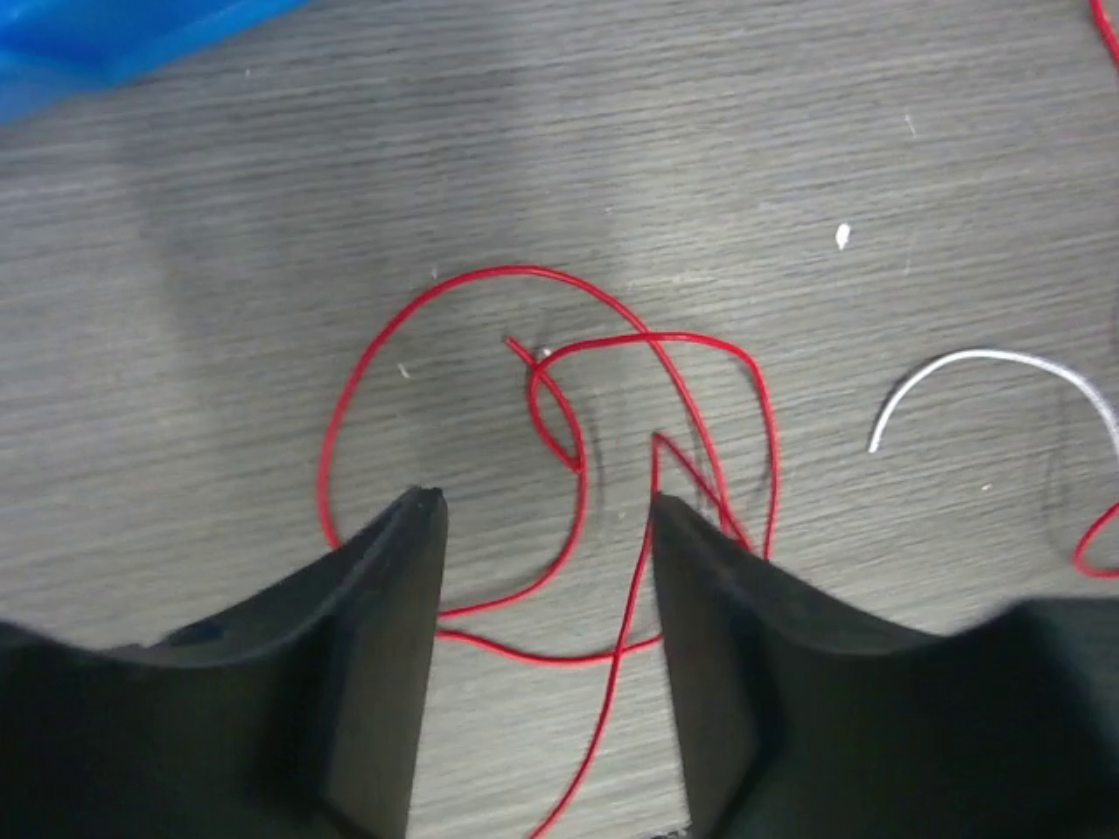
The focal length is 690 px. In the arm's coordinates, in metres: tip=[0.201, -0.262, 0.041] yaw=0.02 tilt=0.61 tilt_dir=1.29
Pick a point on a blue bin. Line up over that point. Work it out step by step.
Blue bin: at (63, 48)
Spot straight below the gripper: (524, 463)
Offset right in the picture ≈ -0.072 m
Offset up in the picture ≈ 0.083 m
Picture right, in the arm's axes = (cos(yaw), sin(yaw)) = (cos(0.02), sin(0.02)) = (1.000, 0.020)
Picture up, in the arm's axes = (-sin(yaw), cos(yaw)) = (-0.020, 1.000)
Move = offset right × picture right + offset up × picture up = -0.072 × (1.000, 0.020) + 0.083 × (-0.020, 1.000) = (-0.074, 0.082) m
Goal = tip + move = (0.201, -0.262) + (-0.074, 0.082) = (0.127, -0.180) m
Length of the move = √((-0.074)² + 0.082²) = 0.110 m
Lined up to begin with (within 0.02 m)? 0.110 ≥ 0.02, so no
